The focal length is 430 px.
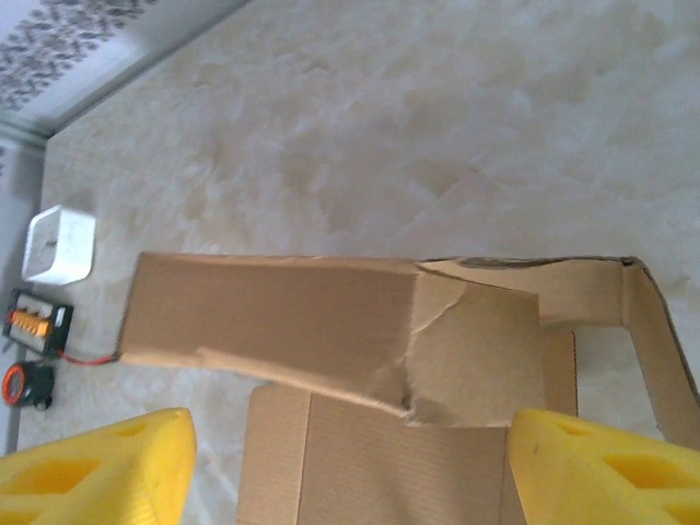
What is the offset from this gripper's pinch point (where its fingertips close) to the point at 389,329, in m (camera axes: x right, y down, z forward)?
(0.012, -0.016, 0.041)

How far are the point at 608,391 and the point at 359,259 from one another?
0.550 ft

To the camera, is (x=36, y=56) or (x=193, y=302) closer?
(x=193, y=302)

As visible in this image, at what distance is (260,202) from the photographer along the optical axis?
15.09 inches

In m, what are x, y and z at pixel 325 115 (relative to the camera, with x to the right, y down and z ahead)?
(-0.021, -0.127, 0.359)

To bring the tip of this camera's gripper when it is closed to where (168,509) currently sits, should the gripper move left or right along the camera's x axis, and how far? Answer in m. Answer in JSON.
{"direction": "left", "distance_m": 0.035}

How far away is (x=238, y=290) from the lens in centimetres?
17.1

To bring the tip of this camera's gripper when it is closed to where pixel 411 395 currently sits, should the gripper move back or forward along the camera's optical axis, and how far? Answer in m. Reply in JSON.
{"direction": "forward", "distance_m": 0.035}

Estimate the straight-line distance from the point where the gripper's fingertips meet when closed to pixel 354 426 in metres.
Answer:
0.220

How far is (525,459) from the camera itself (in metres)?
0.087

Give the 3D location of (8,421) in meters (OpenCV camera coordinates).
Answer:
(-0.476, 0.215, 0.592)

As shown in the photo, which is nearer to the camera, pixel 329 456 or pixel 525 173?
pixel 525 173

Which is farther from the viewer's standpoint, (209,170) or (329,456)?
(209,170)

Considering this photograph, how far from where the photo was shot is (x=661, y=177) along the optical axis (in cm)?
22.6

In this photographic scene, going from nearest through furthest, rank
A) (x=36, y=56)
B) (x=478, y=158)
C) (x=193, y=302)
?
(x=193, y=302), (x=478, y=158), (x=36, y=56)

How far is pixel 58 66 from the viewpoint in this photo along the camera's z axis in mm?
555

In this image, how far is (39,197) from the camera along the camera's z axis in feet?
2.240

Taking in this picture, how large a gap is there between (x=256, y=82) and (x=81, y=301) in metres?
0.345

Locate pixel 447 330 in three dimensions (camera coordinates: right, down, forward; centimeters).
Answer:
(3.1, 2.0, 13.7)

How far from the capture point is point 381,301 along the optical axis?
13.8 centimetres

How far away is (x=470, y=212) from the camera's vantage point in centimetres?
27.9

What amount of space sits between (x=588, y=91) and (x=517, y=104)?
40mm

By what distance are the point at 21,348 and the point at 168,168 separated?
1.246 feet

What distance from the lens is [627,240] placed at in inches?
9.05

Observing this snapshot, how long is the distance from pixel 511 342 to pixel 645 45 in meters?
0.208

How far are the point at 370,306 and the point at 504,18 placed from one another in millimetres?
253

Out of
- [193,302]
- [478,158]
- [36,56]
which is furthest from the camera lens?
[36,56]
